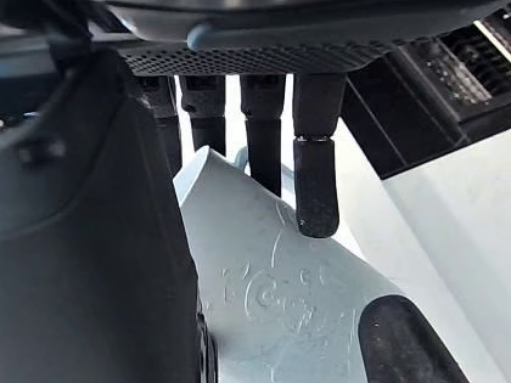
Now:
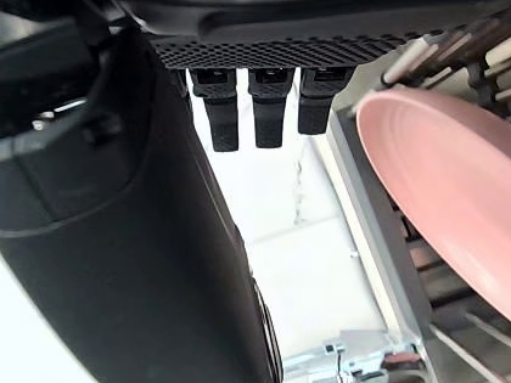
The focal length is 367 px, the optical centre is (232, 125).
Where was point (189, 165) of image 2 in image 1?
on the gripper
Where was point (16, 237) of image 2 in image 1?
on the gripper
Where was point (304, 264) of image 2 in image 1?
out of view
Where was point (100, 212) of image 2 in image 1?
on the gripper
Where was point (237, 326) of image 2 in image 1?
on the gripper
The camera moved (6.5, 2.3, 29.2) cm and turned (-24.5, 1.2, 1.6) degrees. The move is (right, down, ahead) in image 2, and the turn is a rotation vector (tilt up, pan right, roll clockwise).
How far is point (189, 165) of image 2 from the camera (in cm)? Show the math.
Same point in image 1: it moves with the camera, so can't triangulate
Estimated depth: about 6.2 cm
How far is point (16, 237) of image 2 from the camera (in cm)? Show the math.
Same point in image 1: it moves with the camera, so can't triangulate
Estimated depth: about 4.9 cm
